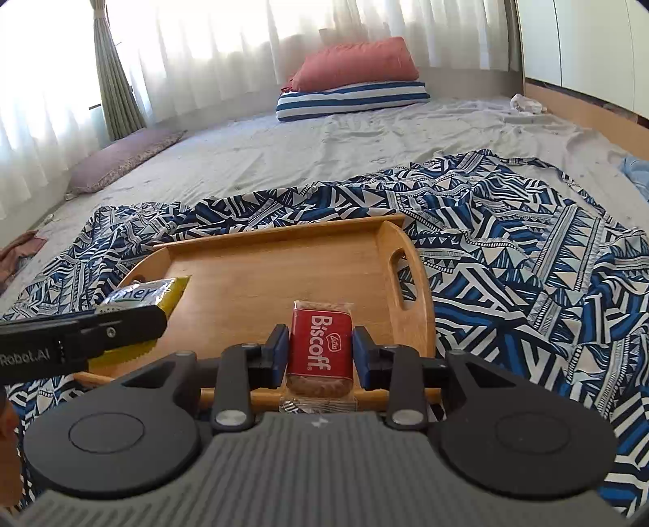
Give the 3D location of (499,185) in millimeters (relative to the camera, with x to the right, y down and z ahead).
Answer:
(316, -130, 457)

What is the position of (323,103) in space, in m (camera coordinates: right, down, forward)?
(0.007, -0.620, 1.101)

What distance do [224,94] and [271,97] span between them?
0.891 feet

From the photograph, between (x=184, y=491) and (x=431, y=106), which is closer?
(x=184, y=491)

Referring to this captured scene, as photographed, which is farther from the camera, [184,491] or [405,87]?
[405,87]

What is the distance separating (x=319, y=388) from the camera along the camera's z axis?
0.392 ft

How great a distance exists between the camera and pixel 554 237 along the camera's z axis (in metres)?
0.316

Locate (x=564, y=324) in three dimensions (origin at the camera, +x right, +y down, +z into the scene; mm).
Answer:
(228, 62, 212)

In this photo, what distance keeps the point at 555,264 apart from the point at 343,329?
0.309 m

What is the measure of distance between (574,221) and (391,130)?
58.1 cm

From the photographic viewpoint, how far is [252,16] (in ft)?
3.826

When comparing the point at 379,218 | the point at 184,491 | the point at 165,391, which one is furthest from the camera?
the point at 379,218

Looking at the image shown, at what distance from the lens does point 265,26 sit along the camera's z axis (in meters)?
1.204

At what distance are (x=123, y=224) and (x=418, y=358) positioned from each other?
2.358 ft

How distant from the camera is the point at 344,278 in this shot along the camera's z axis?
33.0 cm

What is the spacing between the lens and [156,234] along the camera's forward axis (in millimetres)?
459

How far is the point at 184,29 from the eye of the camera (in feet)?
3.878

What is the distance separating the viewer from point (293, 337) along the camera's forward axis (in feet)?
0.440

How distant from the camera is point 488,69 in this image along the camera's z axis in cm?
119.2

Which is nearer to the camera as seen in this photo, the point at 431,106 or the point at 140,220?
the point at 140,220

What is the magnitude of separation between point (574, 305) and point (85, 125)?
1.991 meters

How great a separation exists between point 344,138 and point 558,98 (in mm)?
956

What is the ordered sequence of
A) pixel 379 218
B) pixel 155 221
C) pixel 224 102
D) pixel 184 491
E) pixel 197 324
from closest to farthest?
pixel 184 491, pixel 197 324, pixel 379 218, pixel 155 221, pixel 224 102
